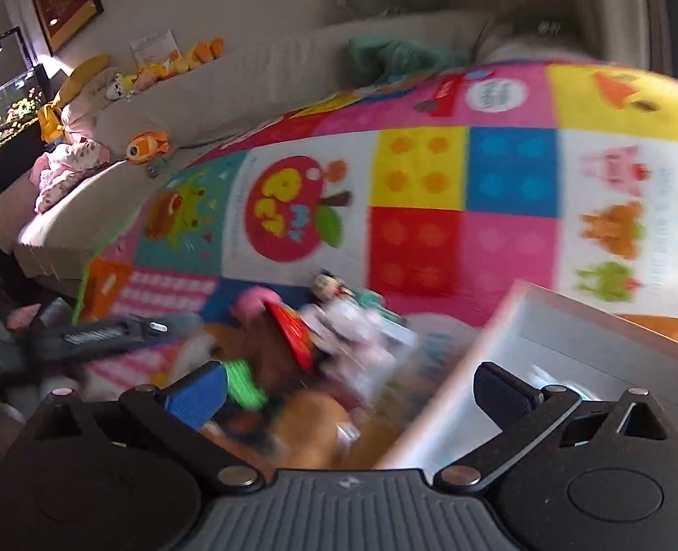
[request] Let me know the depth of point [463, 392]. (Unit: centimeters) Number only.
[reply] 23.1
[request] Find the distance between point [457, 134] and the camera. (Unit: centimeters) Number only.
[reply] 36.2
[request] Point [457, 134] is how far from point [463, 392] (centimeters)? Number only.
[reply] 26.3
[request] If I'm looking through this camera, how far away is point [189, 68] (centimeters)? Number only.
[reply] 123.0
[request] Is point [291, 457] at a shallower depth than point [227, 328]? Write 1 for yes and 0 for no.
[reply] 1
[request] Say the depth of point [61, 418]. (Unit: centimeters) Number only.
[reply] 6.8
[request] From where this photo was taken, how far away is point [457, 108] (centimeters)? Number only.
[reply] 38.1
